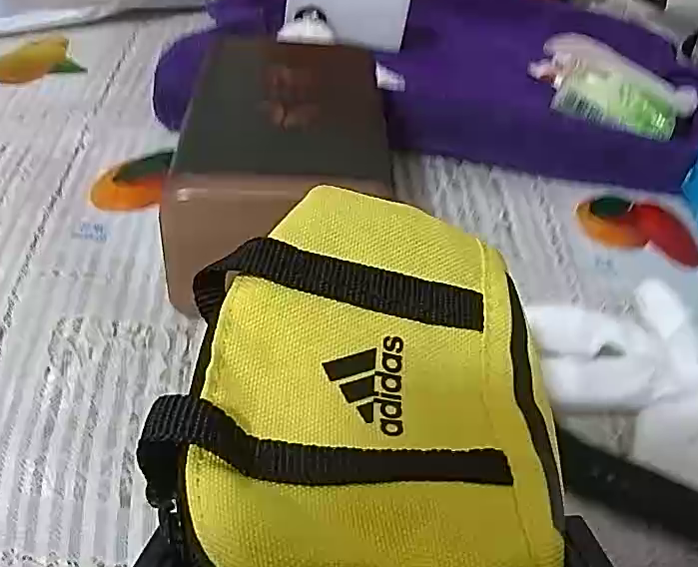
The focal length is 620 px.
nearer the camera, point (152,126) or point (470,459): Point (470,459).
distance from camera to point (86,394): 8.1 inches.
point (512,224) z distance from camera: 11.8 inches.
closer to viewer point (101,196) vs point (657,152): Point (101,196).
